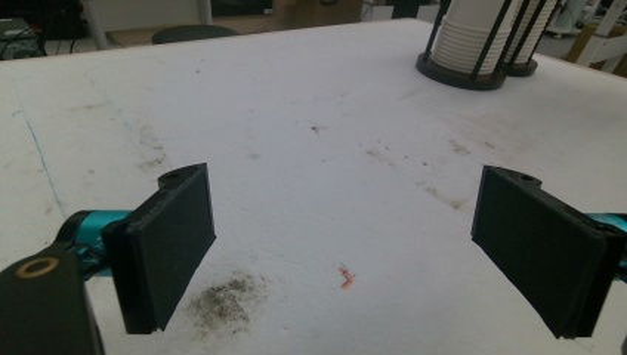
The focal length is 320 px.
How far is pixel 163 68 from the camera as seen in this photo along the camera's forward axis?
32.6 cm

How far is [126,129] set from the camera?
0.744 ft

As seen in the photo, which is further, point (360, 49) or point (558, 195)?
point (360, 49)

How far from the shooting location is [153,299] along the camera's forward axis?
0.221 ft

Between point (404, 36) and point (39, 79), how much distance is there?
0.500 meters

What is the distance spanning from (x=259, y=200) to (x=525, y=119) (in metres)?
0.286

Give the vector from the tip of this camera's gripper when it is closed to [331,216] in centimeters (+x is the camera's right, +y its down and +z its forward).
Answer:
(0.0, 1.6, 6.4)

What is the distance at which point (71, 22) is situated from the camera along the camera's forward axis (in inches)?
68.81

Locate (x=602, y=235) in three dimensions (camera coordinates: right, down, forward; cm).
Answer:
(5.5, 1.1, 6.1)

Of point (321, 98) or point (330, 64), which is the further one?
point (330, 64)

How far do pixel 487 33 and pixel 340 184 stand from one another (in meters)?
0.269

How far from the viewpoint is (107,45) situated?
144.8 centimetres

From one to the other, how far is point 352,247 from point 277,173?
0.233ft

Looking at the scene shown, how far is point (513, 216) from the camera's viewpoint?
3.34 inches

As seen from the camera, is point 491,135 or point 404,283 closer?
point 404,283

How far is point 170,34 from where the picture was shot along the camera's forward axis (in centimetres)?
103.5

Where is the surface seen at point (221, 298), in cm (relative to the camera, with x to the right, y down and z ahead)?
(-3.7, 5.0, 13.1)

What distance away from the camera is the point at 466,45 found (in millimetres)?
352

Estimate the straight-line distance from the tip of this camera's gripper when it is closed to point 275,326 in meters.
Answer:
0.058

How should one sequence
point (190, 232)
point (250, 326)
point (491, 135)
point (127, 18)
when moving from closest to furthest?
1. point (190, 232)
2. point (250, 326)
3. point (491, 135)
4. point (127, 18)

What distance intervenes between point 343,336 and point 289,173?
0.107 metres

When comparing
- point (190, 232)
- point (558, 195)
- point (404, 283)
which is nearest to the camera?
point (190, 232)

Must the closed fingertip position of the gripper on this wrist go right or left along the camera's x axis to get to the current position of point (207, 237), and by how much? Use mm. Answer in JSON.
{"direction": "left", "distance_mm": 43}

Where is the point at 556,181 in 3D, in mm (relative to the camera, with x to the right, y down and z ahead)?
(177, 4, 229)

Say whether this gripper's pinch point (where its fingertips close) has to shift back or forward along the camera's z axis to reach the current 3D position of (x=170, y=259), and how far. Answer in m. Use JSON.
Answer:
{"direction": "back", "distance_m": 0.038}

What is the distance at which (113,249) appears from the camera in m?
0.064

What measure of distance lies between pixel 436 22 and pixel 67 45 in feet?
7.171
